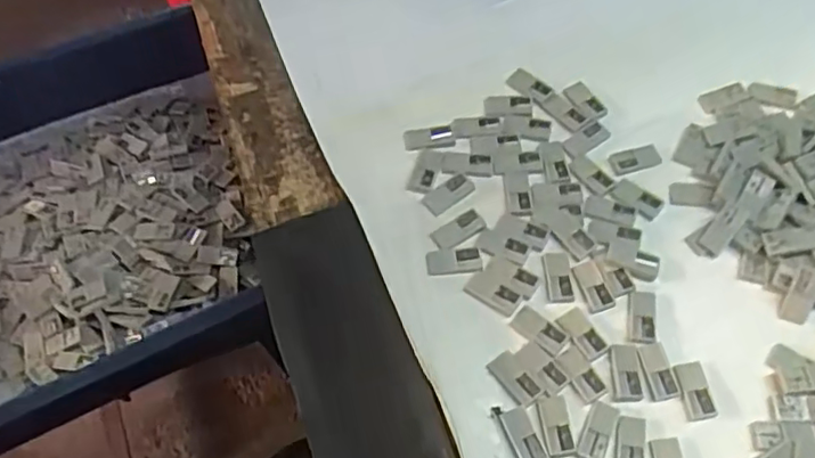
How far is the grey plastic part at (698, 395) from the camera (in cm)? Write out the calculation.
Opposite edges: (685, 363), (703, 420)
Physical size ≈ 2.9 cm
Apparent size = √((703 − 685)² + (420 − 363)²) = 60 px
Focal length ≈ 670 px
Depth = focal length × physical size / apparent size = 670 × 2.9 / 60 = 32.4 cm
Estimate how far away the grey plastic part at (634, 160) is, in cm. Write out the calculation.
Opposite edges: (609, 167), (658, 153)
Physical size ≈ 2.9 cm
Apparent size = √((658 − 609)² + (167 − 153)²) = 51 px
Depth = focal length × physical size / apparent size = 670 × 2.9 / 51 = 38.1 cm
